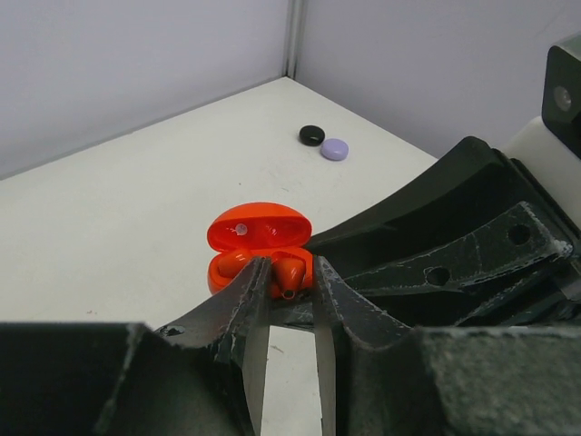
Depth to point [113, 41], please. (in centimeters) 55.7 centimeters or so.
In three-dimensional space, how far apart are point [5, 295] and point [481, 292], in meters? About 0.483 meters, straight-line.
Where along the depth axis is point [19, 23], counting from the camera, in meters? Roughly 0.462 meters.
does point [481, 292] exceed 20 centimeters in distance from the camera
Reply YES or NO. NO
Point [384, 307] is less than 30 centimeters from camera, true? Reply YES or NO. YES
